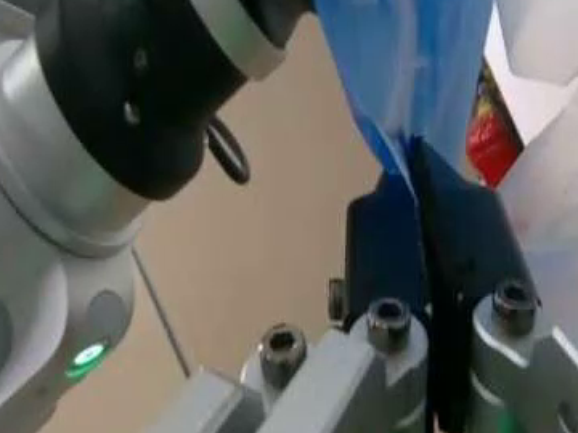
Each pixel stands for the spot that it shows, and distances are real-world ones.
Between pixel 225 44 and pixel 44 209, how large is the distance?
76 mm

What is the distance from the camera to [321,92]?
72.45 inches

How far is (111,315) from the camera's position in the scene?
210 mm

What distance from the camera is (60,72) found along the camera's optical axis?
178mm

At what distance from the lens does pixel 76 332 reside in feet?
0.650

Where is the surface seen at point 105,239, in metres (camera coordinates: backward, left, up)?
(-0.206, 0.067, -0.006)

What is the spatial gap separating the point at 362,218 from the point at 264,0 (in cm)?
8.1

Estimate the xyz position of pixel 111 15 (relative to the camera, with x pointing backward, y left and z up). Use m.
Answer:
(-0.175, 0.057, 0.049)

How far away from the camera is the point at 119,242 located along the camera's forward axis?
0.212 m

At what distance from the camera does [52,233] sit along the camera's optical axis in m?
0.193

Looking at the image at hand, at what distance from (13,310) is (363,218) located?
146mm

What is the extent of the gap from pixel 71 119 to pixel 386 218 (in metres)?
0.118

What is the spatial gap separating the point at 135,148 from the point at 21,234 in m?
0.046

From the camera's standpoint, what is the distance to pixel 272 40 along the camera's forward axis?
178mm

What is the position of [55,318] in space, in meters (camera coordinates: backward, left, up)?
(-0.195, 0.080, -0.026)

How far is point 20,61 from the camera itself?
18.5cm

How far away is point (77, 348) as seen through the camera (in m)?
0.202

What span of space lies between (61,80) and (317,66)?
1708mm
